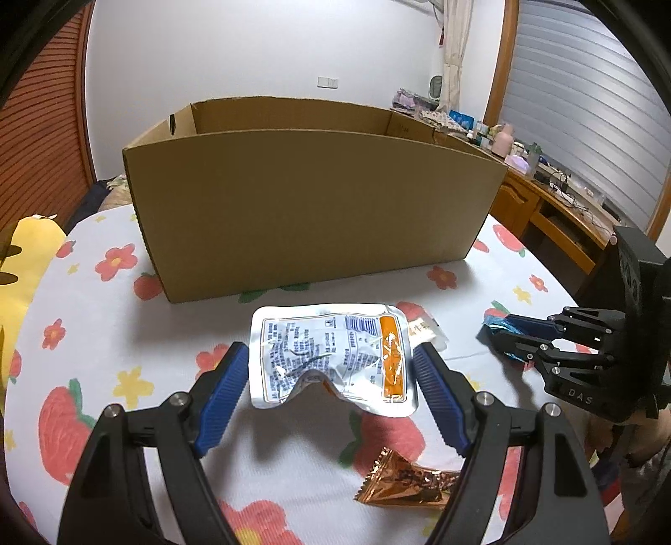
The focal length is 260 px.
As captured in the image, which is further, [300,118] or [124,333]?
[300,118]

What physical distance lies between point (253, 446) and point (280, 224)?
13.3cm

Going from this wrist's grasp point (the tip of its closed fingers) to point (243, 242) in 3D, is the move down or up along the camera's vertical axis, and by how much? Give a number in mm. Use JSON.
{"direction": "up", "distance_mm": 58}

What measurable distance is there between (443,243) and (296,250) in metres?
0.146

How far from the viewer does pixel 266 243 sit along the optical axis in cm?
16.4

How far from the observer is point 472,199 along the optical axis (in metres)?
0.203

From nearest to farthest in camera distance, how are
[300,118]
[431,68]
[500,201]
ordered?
[300,118], [500,201], [431,68]

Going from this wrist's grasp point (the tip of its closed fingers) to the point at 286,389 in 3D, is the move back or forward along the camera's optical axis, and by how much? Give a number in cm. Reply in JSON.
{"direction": "back", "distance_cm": 2.6}

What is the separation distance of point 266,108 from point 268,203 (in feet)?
0.759

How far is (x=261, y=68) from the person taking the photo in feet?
4.360

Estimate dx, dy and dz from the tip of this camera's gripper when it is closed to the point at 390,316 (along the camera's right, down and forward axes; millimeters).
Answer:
(31, -14, 4)

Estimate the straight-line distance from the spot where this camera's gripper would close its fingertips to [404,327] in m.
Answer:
0.038

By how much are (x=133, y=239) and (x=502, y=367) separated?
37.7 centimetres

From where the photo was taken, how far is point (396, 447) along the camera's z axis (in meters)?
0.122

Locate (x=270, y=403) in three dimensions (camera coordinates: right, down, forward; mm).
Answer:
(-27, 55, 101)

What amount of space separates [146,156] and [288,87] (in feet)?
6.496

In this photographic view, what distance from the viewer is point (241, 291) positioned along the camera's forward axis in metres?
0.188

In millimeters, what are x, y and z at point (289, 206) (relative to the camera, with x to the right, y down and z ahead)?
(-26, -43, 150)

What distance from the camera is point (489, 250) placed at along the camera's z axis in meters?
0.304

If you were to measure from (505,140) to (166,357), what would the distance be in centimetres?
183.1

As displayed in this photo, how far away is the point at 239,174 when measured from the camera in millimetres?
123

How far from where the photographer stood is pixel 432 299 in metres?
0.216

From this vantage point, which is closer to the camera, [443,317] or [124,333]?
[124,333]

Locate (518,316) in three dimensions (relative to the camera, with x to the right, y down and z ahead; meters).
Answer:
(0.165, 0.034, 0.185)

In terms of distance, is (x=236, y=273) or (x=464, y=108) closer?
(x=236, y=273)

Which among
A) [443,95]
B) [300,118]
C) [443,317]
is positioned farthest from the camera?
[443,95]

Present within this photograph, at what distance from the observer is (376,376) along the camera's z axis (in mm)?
107
